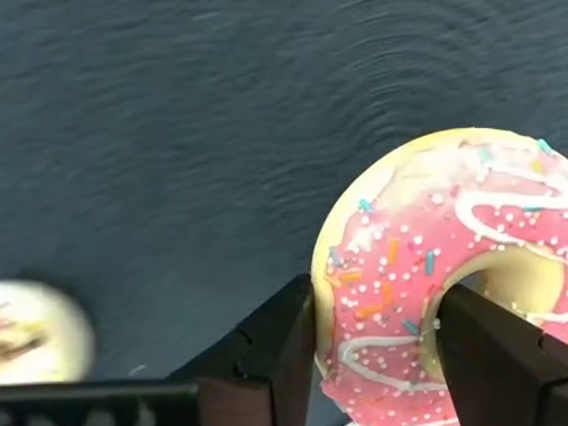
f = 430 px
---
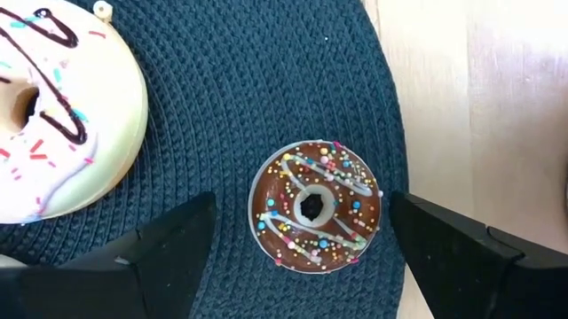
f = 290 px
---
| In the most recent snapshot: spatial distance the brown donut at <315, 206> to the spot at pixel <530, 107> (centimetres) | 10 |
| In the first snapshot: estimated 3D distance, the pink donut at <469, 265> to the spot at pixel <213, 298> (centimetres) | 10 |
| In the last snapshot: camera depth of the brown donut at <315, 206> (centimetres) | 10 |
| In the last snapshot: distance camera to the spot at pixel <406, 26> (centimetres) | 13 |
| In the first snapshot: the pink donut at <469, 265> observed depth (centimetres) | 9 |
